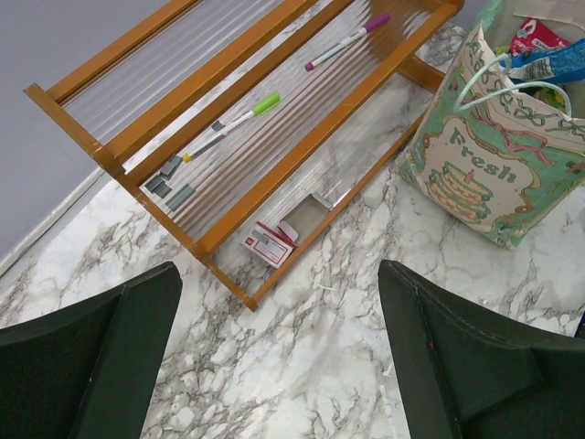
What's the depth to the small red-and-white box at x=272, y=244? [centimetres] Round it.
51 centimetres
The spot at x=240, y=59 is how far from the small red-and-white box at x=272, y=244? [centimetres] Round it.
27 centimetres
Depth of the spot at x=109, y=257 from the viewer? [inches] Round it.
22 inches
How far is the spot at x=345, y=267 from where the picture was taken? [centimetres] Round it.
51 centimetres
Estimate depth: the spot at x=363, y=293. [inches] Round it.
20 inches
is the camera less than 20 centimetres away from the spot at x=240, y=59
No
